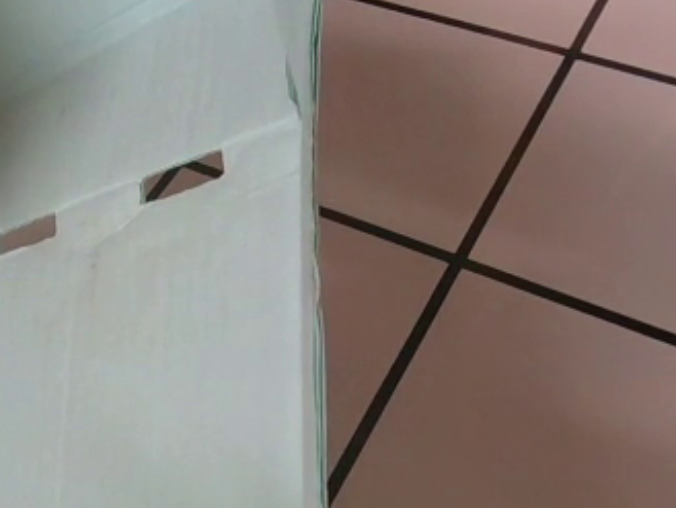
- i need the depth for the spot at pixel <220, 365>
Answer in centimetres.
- I'd estimate 12.9 centimetres.
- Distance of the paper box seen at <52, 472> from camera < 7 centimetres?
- Nope.
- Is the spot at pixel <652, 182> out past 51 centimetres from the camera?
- Nope.
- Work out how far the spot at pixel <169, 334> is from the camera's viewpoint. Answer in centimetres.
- 13.6 centimetres or so.
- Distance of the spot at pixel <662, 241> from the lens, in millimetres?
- I'd estimate 245 millimetres.
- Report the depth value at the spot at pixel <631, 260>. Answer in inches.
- Close to 9.5 inches.
